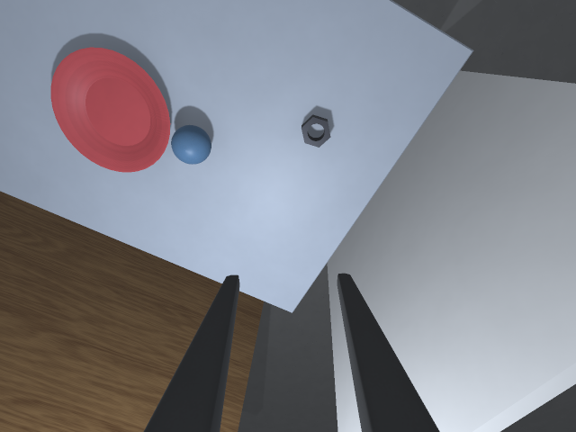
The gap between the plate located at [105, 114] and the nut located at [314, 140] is 0.191 m.
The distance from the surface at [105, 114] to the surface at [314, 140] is 0.319 m.
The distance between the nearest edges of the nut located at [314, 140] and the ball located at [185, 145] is 0.135 m.
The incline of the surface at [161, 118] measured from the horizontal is 29 deg.
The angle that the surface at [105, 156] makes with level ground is 29 deg.
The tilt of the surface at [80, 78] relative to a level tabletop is 27 deg.
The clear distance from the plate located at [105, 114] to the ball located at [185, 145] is 0.008 m.
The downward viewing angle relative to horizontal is 62 deg.
